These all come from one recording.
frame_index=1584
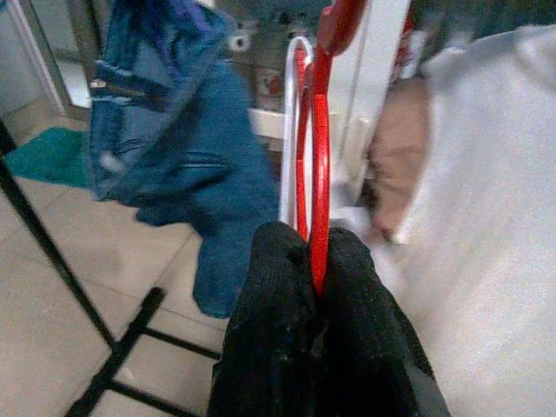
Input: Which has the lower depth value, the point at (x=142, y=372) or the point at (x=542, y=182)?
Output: The nearer one is the point at (x=542, y=182).
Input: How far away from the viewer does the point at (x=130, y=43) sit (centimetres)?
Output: The depth is 32.0 cm.
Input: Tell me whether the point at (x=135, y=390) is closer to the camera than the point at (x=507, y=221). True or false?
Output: False
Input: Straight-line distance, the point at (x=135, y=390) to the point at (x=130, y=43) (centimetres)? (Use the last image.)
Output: It comes to 75.9 cm.
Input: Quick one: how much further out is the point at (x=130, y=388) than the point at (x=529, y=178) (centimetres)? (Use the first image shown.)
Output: 55.1 cm, approximately.
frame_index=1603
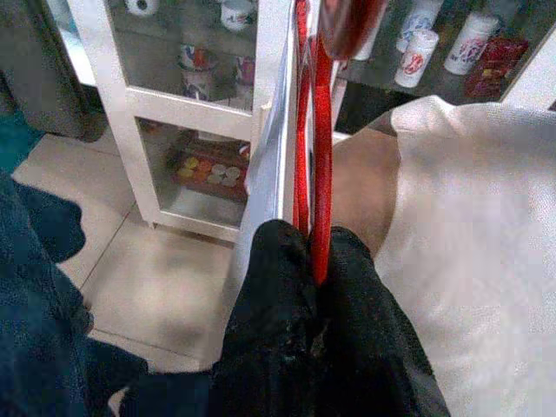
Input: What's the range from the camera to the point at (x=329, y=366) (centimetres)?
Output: Roughly 6.2 cm.
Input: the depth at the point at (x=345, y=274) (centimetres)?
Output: The point at (x=345, y=274) sits about 7.1 cm away.
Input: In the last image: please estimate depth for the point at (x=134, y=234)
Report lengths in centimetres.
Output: Roughly 97.2 cm from the viewpoint.
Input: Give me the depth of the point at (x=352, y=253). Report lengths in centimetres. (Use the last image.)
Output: Looks like 7.6 cm.
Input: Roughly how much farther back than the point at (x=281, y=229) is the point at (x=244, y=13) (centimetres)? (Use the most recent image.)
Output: Around 52.6 cm, I think.
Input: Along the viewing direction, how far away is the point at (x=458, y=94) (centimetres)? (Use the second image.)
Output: Close to 61.5 cm.
